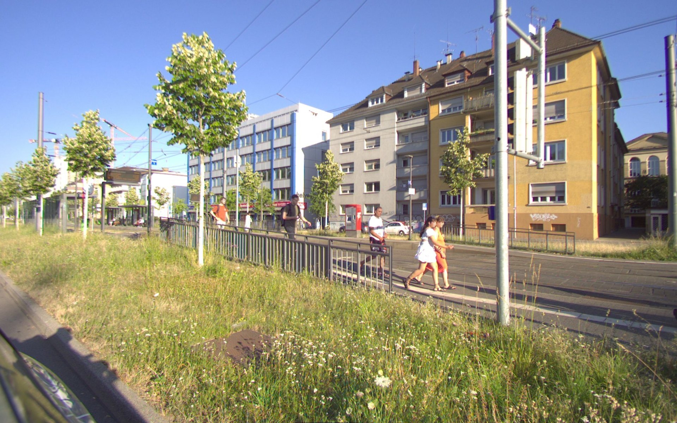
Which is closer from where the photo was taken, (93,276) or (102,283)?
(102,283)

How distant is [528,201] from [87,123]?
31.4 m

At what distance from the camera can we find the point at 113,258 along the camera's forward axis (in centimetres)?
922

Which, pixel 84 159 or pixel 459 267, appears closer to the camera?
pixel 459 267

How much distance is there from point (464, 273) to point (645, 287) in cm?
359

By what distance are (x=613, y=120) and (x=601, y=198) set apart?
40.5ft

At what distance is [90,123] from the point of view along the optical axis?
1498cm

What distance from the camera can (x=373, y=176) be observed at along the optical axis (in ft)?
146

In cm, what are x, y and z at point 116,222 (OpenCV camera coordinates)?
(-3134, 170, 5092)

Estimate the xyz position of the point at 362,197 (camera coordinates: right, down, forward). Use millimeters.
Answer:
(3820, -1585, 45558)

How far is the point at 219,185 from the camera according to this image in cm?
7017

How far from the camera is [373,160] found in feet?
146

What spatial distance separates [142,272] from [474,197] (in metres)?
33.8

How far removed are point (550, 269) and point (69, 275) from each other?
1225cm

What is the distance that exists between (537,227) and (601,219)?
588cm

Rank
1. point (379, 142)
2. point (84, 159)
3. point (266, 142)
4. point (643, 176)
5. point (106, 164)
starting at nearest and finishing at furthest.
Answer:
point (84, 159) < point (106, 164) < point (379, 142) < point (266, 142) < point (643, 176)

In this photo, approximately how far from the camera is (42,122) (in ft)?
79.8

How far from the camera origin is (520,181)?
30.8m

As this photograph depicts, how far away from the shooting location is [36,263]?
9922mm

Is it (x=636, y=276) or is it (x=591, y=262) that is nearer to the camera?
(x=636, y=276)

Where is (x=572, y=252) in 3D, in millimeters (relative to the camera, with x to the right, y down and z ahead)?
(9892, 1715, 14533)

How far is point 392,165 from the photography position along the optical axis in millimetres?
42618

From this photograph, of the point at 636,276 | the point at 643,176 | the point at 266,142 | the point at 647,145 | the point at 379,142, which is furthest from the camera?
the point at 647,145
